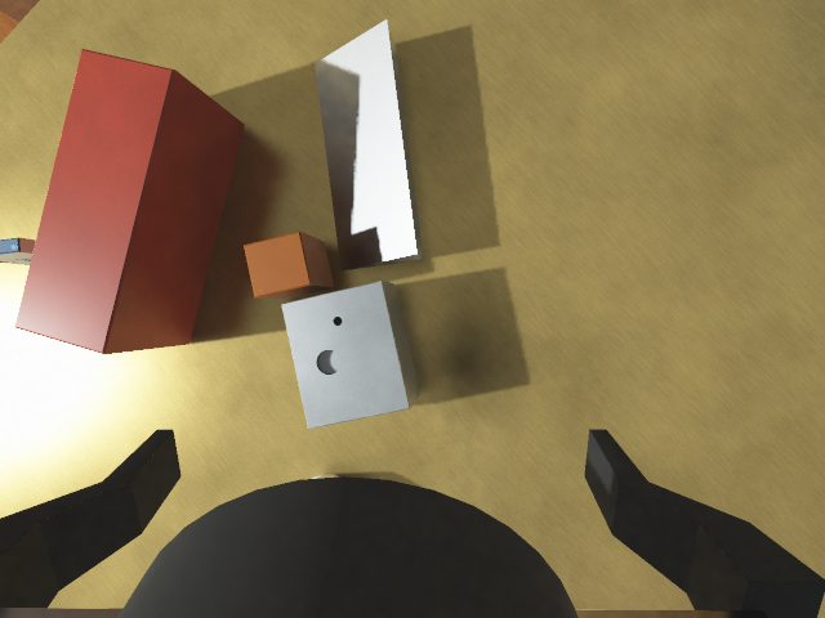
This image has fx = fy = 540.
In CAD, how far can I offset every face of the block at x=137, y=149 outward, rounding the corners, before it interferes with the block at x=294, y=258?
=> About 3.9 centimetres.
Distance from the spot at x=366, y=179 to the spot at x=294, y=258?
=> About 6.4 centimetres.
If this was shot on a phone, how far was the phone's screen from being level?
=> About 7 degrees.
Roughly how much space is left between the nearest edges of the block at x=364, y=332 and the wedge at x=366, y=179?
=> About 1.3 centimetres.
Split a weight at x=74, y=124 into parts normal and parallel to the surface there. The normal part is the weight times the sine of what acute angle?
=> About 90 degrees.
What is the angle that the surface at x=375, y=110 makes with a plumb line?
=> About 57 degrees.
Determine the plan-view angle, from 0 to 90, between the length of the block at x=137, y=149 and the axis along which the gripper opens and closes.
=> About 75 degrees.
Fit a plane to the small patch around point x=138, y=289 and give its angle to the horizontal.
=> About 90 degrees.
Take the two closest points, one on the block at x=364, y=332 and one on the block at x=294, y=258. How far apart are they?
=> About 0.6 centimetres.
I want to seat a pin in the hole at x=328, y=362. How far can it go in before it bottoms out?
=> About 0.4 centimetres.
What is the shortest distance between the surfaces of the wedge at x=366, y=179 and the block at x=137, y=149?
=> About 4.9 centimetres.
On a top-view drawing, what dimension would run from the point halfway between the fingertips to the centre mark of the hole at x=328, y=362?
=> About 5.4 centimetres.
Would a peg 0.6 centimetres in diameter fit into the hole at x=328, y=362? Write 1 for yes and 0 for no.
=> 1
